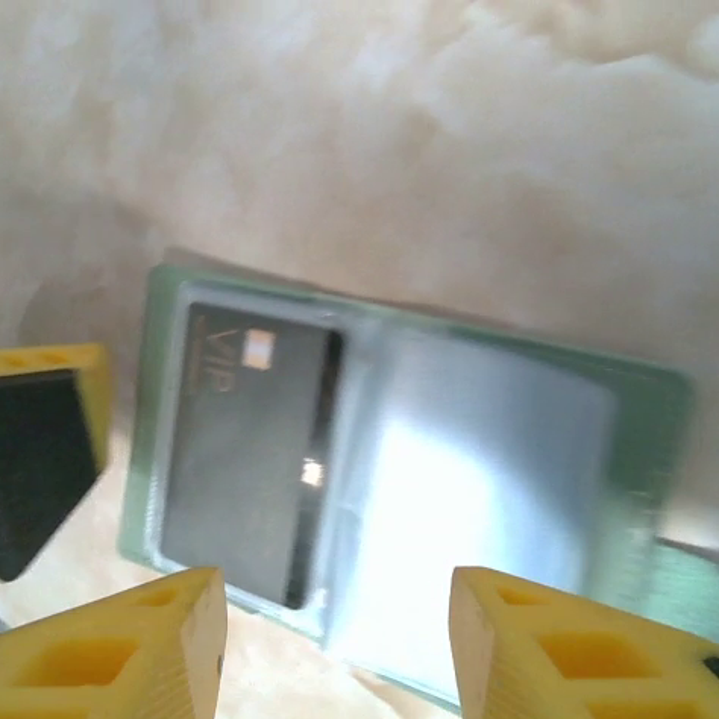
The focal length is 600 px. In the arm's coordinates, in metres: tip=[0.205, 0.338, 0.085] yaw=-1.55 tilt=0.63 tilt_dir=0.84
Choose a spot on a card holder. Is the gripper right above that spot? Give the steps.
Card holder: pixel (408, 470)
Going straight down, the gripper lands at: (463, 497)
Gap right in the image: about -0.015 m
Gap up in the image: about 0.005 m
Image right, in the arm's axes = (cos(yaw), sin(yaw)) = (cos(-1.55), sin(-1.55)) = (0.021, -1.000)
Image up, in the arm's axes = (-sin(yaw), cos(yaw)) = (1.000, 0.021)
Move = gap right * image right + gap up * image up = -0.015 * (0.021, -1.000) + 0.005 * (1.000, 0.021) = (0.005, 0.015) m
Target = tip + move = (0.205, 0.338) + (0.005, 0.015) = (0.210, 0.353) m
Distance to move = sqrt(0.005^2 + 0.015^2) = 0.016 m
Lined up (within 0.02 m)? 0.016 < 0.02, so yes
